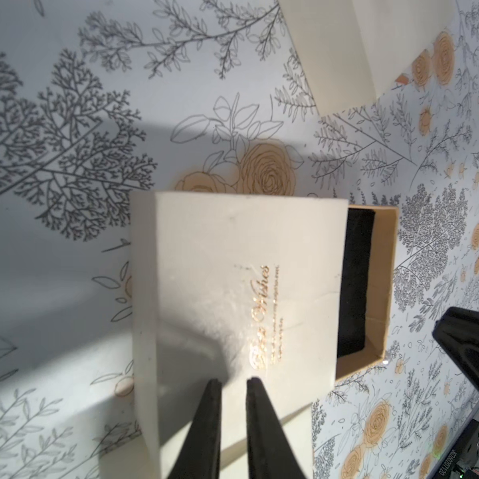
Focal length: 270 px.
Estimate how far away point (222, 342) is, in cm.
9.6
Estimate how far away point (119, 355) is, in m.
0.11
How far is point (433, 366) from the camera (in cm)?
30.2
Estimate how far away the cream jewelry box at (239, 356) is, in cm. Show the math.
True span: about 9.3 cm
Edge pixels: (239, 195), (239, 449)
Span in pixels = 449 - 195 = 254 px
Depth = focal length * true span / span in pixels = 270 * 9.3 / 254 = 9.9 cm
